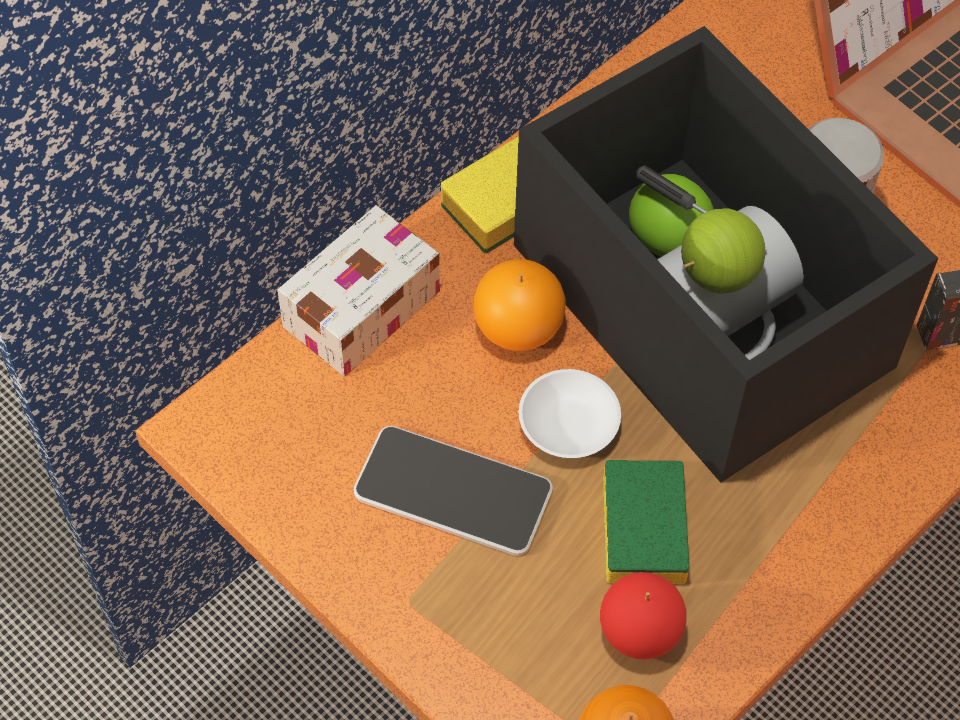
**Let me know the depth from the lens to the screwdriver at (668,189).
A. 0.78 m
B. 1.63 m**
B.

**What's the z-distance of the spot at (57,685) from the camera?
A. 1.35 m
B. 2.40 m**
B.

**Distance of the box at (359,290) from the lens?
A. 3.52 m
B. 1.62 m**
B.

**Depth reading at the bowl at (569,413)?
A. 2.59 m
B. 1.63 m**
B.

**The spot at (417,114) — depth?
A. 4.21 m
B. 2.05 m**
B.

